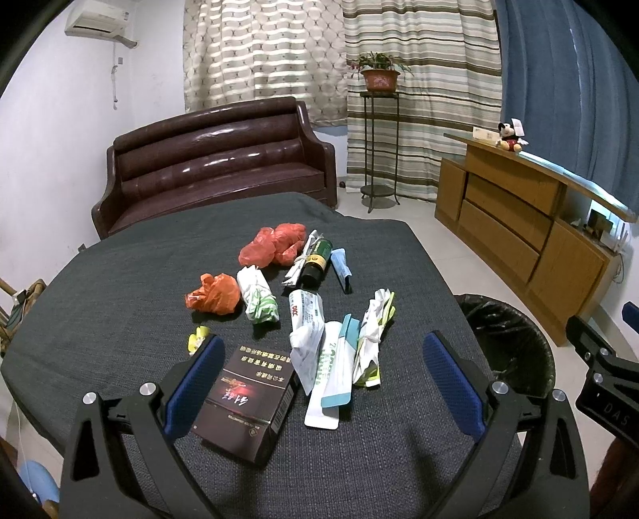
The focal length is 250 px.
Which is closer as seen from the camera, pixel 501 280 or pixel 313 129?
pixel 501 280

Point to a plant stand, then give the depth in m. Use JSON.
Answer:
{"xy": [380, 139], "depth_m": 1.808}

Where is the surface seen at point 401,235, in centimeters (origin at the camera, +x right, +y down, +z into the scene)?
(11.3, -5.0, 34.7)

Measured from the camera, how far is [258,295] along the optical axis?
21.5 cm

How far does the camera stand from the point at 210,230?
0.409 m

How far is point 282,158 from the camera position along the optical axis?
189.7 cm

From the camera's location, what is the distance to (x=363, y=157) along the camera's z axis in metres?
2.001

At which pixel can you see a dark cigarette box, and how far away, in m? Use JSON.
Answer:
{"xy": [245, 413], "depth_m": 0.125}

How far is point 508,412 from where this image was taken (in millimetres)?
48

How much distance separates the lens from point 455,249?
1.375 metres

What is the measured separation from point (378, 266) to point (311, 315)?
120mm

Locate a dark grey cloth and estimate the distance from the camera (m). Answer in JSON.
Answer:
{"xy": [120, 288], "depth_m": 0.276}

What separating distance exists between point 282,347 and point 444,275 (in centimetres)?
120.1

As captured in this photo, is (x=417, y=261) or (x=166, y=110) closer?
(x=417, y=261)

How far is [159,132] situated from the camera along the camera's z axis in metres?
1.453

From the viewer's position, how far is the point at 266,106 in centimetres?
172.8

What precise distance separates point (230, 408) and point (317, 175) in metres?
1.736

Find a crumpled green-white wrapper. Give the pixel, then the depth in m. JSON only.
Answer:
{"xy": [260, 297], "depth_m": 0.219}

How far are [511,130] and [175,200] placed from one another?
217.7cm

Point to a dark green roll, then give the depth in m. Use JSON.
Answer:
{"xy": [318, 262], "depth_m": 0.267}

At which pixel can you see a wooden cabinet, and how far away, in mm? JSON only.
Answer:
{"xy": [519, 239], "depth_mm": 915}

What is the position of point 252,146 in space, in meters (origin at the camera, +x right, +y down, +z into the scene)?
(-0.615, -1.055, 1.854)

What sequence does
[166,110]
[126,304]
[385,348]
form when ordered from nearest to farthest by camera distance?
1. [385,348]
2. [126,304]
3. [166,110]
